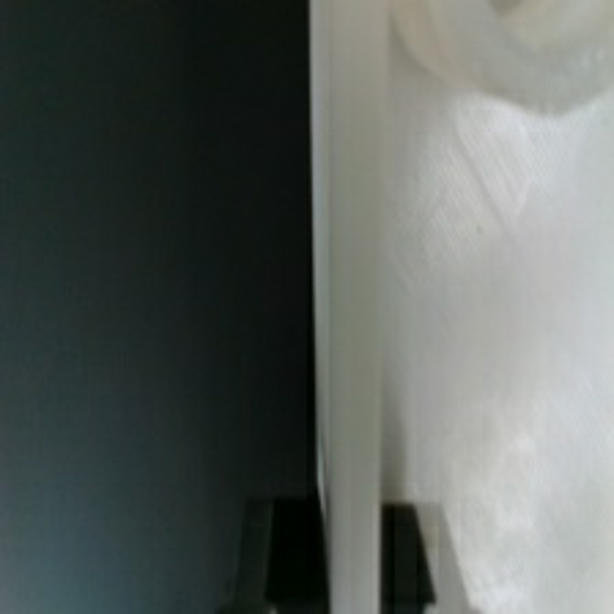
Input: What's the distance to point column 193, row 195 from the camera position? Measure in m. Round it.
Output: About 0.09 m
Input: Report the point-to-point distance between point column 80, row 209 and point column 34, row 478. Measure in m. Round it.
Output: About 0.04 m
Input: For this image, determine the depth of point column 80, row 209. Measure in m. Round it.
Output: About 0.09 m
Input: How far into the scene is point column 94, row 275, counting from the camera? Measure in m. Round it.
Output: About 0.09 m
